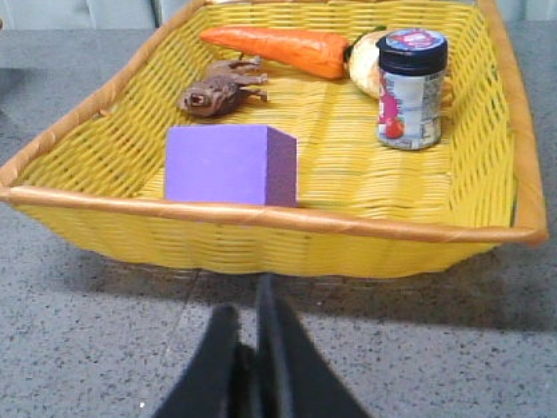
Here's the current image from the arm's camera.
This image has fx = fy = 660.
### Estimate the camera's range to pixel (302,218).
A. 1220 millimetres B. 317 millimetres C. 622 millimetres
B

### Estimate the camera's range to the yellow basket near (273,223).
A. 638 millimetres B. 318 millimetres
B

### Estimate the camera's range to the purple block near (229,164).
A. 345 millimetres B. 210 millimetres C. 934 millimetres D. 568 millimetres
A

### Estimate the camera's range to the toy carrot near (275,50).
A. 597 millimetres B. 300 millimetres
A

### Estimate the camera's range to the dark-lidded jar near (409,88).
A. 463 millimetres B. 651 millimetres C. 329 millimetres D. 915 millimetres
A

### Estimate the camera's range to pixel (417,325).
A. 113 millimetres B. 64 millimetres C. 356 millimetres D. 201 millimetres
C

